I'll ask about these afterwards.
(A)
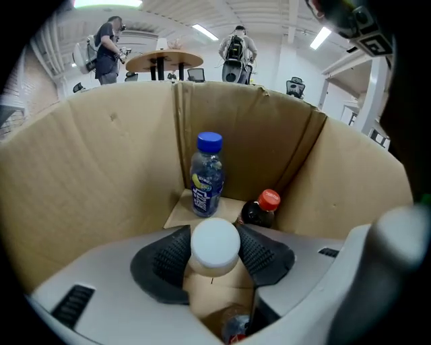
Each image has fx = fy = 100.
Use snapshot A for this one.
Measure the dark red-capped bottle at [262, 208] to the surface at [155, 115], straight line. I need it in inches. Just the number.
8.5
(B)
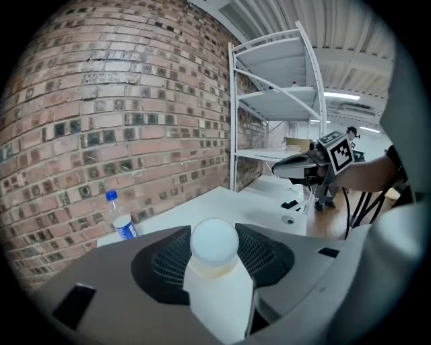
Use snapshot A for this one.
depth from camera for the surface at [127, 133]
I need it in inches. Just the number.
3.9
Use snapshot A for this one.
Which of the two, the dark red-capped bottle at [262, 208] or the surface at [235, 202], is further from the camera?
surface at [235, 202]
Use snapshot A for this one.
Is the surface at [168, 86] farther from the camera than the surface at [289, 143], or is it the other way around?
surface at [289, 143]
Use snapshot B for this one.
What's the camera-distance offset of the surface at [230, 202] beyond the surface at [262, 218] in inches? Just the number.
5.8
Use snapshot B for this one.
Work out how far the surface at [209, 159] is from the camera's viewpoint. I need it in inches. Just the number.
26.6
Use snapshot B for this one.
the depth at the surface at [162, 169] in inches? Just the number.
17.9
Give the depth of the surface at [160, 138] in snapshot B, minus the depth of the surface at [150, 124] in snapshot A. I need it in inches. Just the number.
11.4
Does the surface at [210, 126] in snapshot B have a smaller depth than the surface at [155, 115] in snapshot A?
No
